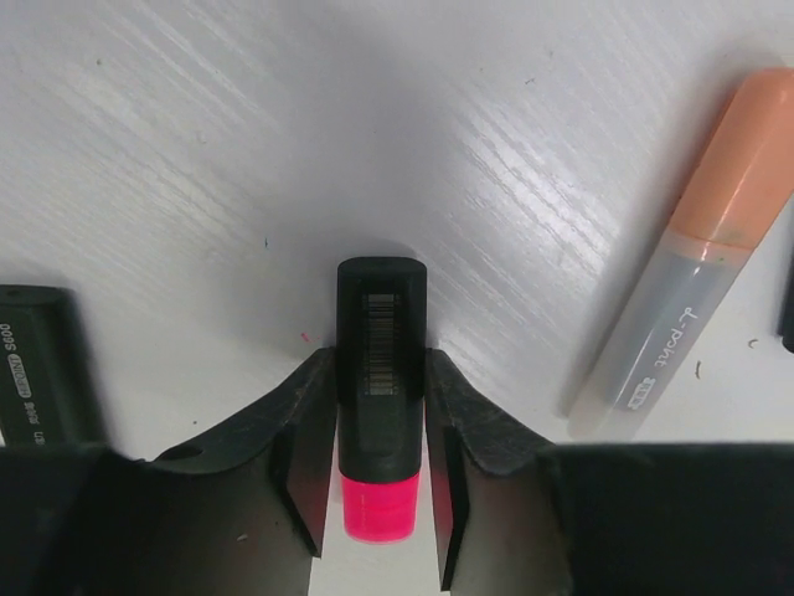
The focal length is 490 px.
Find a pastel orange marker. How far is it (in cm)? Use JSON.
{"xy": [740, 186], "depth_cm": 11.6}
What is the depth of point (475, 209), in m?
0.129
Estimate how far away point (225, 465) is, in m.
0.065
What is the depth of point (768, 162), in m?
0.113
